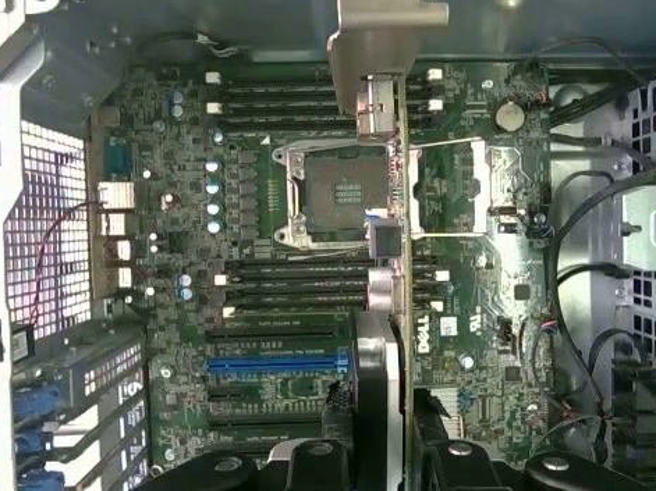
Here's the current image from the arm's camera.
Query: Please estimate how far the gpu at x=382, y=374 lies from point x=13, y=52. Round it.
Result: 9 inches.
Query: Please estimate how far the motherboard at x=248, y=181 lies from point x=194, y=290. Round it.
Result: 3 inches.
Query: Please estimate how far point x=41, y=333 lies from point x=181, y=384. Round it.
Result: 5 inches.
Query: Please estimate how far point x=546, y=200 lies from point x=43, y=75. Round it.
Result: 12 inches.
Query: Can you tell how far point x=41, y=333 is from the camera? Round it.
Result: 11 inches.
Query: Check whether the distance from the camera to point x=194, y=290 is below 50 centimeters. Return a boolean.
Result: True
